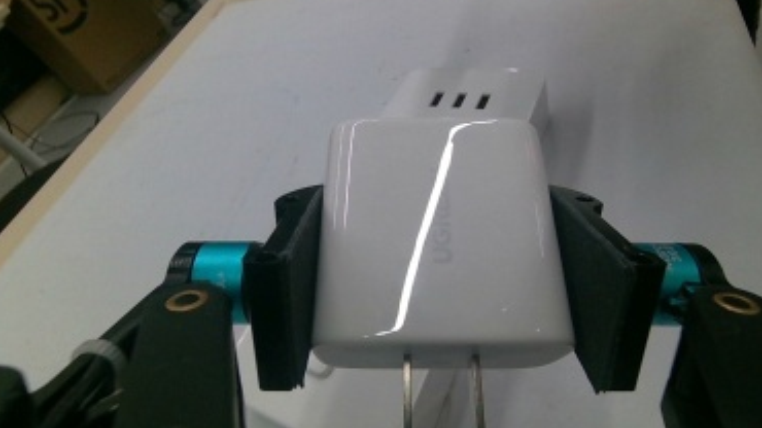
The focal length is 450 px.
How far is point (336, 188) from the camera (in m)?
0.095
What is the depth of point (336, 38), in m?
0.410
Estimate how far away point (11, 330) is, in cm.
29.2
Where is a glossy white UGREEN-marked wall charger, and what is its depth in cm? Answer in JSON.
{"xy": [443, 291], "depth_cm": 8.2}
